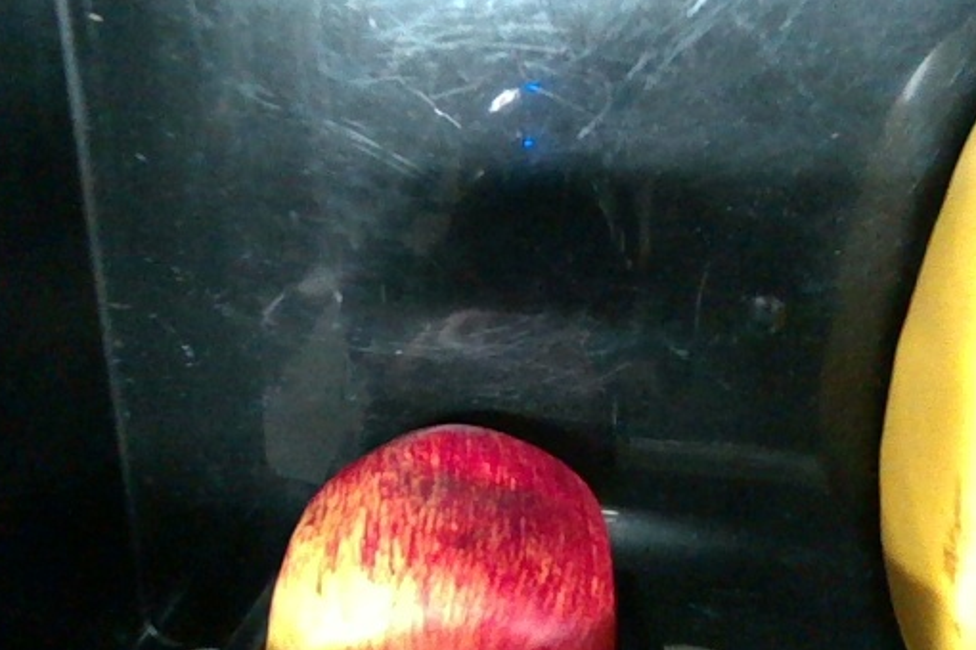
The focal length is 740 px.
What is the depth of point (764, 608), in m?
0.186
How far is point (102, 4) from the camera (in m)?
0.147
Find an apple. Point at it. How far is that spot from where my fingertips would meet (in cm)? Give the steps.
Where the fingertips would meet: at (455, 605), depth: about 16.4 cm
Apple: at (443, 606), depth: about 11.9 cm
Ahead = object depth - fingertip depth = 11.9 - 16.4 = -4.5 cm
Right of the fingertips: about 0.1 cm
Down from the fingertips: about -1.7 cm
Distance = sqrt(ahead^2 + right^2 + down^2) = sqrt((-4.5)^2 + 0.1^2 + (-1.7)^2) = 4.8 cm
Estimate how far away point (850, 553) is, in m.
0.179
